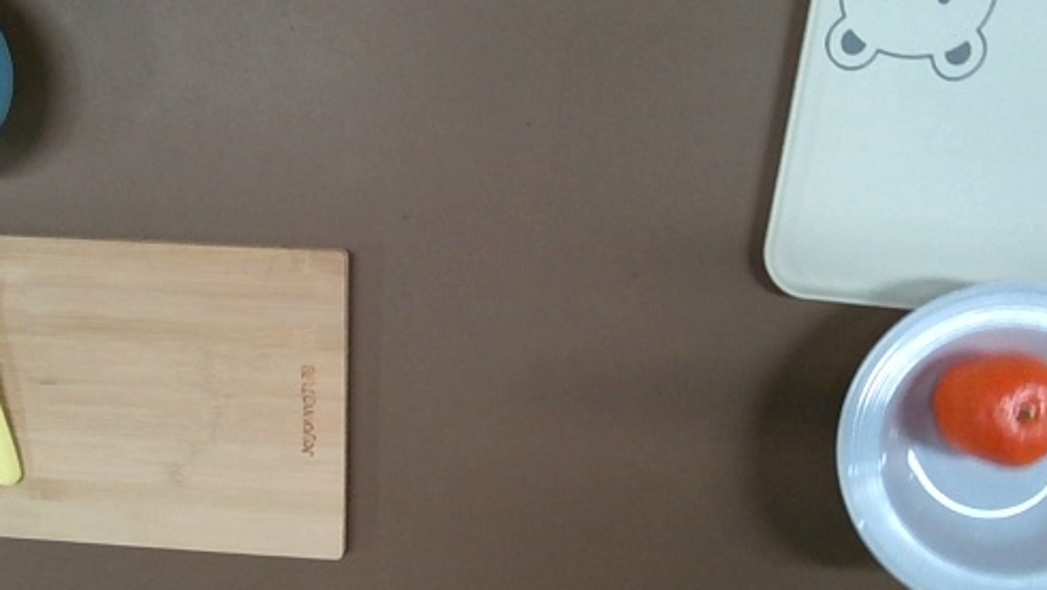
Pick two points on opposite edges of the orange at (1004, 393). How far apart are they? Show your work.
True size ≈ 7.5 cm
Endpoints: (1004, 353), (1004, 464)
Apparent size = 464 - 353 = 111 px
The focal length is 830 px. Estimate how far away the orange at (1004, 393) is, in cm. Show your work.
Distance = focal length × true size / apparent size = 830 × 7.5 / 111 = 56.1 cm
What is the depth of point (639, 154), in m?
0.57
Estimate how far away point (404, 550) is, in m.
0.65
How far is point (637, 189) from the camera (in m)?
0.57
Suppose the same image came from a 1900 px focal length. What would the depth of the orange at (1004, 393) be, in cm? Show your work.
Distance = focal length × true size / apparent size = 1900 × 7.5 / 111 = 128.4 cm
